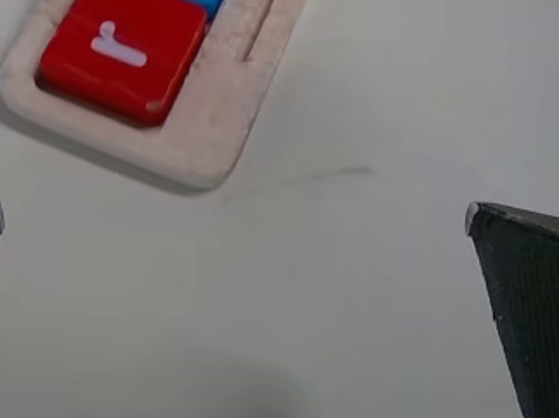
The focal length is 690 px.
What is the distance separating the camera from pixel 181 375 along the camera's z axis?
0.447 feet

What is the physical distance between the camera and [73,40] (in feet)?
0.478

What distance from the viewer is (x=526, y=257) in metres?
0.094

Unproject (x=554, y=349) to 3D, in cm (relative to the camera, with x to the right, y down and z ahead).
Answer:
(3.2, 1.6, 8.7)

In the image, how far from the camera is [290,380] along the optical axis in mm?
141

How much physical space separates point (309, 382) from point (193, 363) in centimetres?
2.4

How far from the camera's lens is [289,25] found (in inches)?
6.64

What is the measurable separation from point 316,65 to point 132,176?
2.12 inches

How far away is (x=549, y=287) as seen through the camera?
89 millimetres

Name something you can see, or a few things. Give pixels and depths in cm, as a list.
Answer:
- tray [217,113]: 15.6 cm

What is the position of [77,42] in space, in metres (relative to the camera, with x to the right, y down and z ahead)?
(-0.045, -0.037, 0.146)

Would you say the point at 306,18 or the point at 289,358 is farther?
the point at 306,18

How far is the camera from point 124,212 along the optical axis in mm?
147

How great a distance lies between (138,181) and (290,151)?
36 mm

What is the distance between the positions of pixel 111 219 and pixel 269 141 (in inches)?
1.61

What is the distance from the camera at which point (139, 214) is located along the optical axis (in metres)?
0.147
